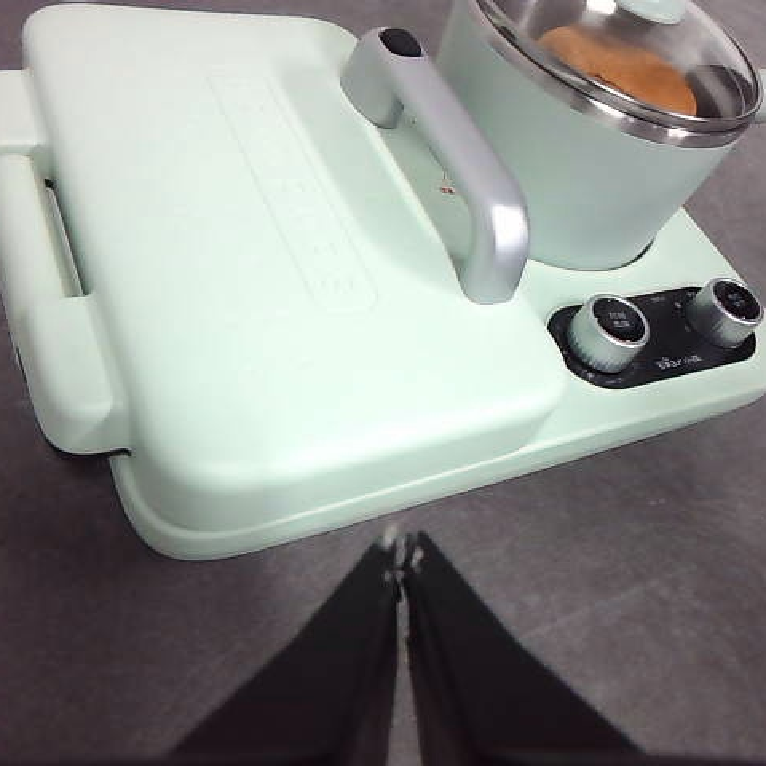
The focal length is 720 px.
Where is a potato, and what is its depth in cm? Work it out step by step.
Location: (619, 67)
Endpoints: (544, 35), (695, 96)
Size in the image = sqrt((695 - 544)^2 + (96 - 35)^2) = 163 px
Actual size ≈ 8.1 cm
Distance from the camera = focal length * actual size / size in the image = 720 * 8.1 / 163 = 35.8 cm
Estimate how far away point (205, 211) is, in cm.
27.6
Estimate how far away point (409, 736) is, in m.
0.28
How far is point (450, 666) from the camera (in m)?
0.08
